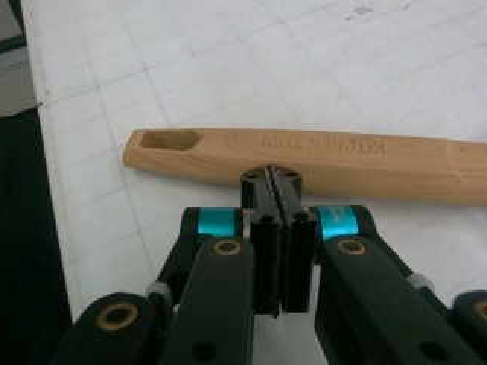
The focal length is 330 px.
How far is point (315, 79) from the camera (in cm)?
14.3
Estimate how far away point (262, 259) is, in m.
0.075
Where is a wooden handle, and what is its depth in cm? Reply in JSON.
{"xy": [337, 163], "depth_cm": 9.4}
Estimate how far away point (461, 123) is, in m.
0.125
